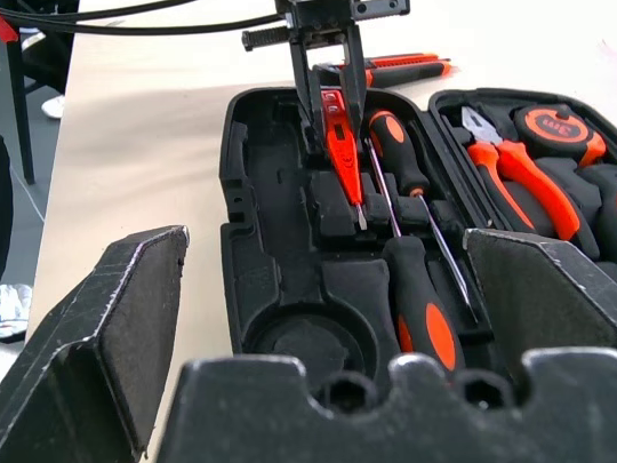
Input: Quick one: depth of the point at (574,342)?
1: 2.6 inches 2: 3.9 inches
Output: 1
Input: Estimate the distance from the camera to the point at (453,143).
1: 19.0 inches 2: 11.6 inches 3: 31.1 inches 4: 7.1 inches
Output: 2
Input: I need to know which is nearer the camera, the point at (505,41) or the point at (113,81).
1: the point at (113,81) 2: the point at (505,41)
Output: 1
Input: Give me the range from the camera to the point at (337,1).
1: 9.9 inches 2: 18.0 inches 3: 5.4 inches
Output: 1
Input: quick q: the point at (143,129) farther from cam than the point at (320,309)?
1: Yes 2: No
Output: 1
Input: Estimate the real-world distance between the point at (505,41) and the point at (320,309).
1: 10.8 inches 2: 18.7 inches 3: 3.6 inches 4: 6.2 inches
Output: 2
